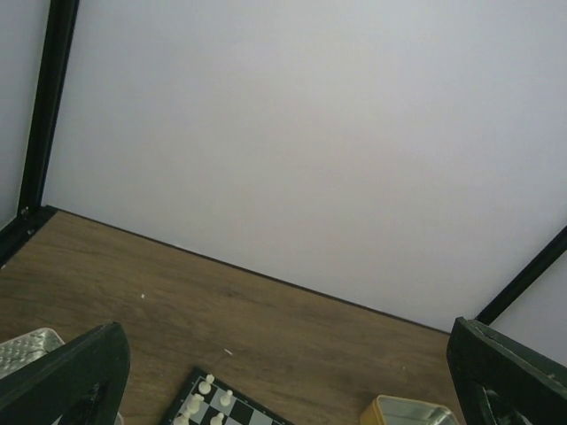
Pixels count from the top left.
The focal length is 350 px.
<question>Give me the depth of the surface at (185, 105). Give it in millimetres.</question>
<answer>652 millimetres</answer>
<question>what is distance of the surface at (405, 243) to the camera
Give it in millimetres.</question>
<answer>869 millimetres</answer>
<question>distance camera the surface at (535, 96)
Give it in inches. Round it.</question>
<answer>28 inches</answer>
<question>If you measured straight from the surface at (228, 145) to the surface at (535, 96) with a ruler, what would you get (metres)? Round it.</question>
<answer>0.65 metres</answer>
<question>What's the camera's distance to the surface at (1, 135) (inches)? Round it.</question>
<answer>21 inches</answer>
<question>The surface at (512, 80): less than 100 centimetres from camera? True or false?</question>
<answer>true</answer>
